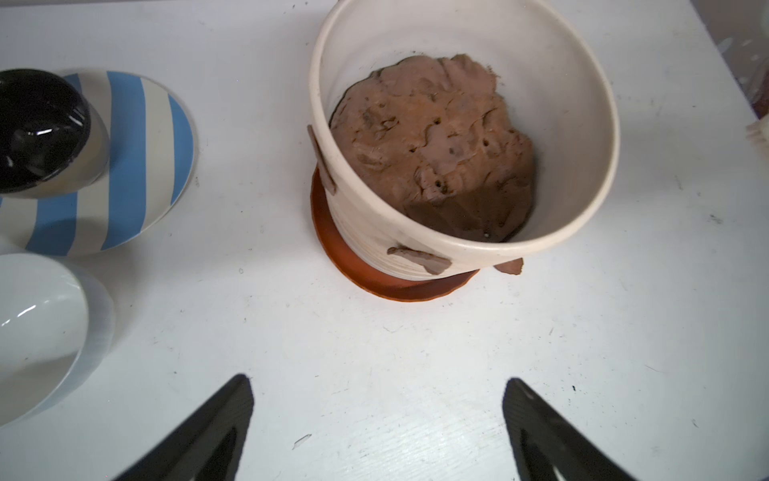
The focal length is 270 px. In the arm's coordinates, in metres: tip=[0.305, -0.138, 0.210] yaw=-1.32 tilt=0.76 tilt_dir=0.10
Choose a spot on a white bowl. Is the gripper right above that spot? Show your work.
White bowl: pixel (514, 35)
Going straight down, the gripper lands at: (352, 342)
Error right in the image ≈ 0.117 m
Error up in the image ≈ 0.228 m
Image right, in the arm's axes = (cos(yaw), sin(yaw)) = (cos(-1.32), sin(-1.32)) = (0.248, -0.969)
Image up, in the arm's axes = (-sin(yaw), cos(yaw)) = (0.969, 0.248)
Move = error right * image right + error up * image up = 0.117 * (0.248, -0.969) + 0.228 * (0.969, 0.248) = (0.250, -0.057) m
Target = tip + move = (0.305, -0.138) + (0.250, -0.057) = (0.555, -0.195) m
Distance to move = sqrt(0.250^2 + (-0.057)^2) = 0.256 m
Lined up (within 0.02 m)? 0.256 >= 0.02, so no
